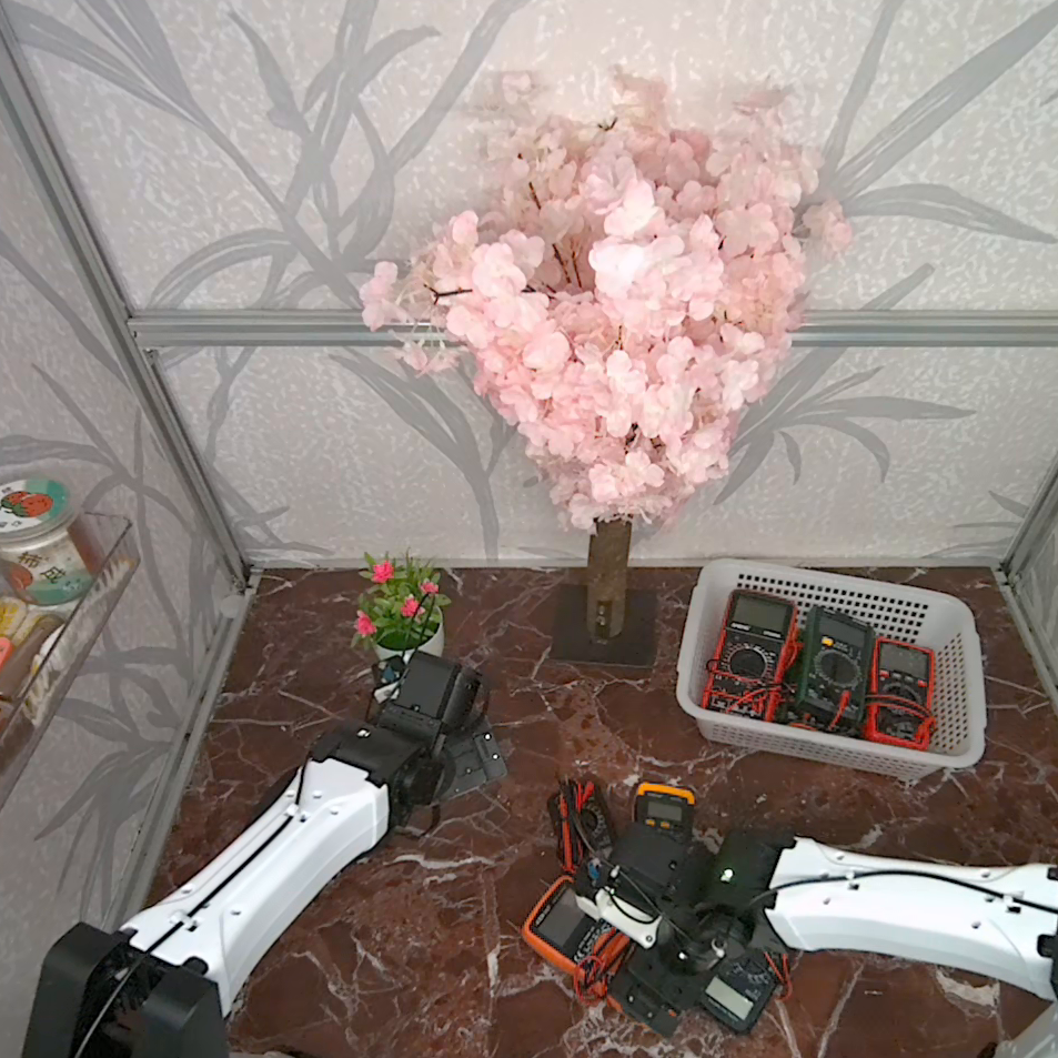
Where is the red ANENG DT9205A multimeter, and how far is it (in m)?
(752, 669), 1.003 m
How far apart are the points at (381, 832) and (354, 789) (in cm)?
4.4
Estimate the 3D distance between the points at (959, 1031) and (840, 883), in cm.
41.6
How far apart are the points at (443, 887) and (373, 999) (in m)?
0.133
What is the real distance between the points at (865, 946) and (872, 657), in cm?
56.6
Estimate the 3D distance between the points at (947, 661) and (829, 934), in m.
0.602
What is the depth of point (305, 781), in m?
0.563
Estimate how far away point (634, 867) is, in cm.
63.7
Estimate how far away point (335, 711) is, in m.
1.071
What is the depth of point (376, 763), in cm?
58.9
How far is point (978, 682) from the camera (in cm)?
97.4
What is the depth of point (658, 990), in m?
0.704
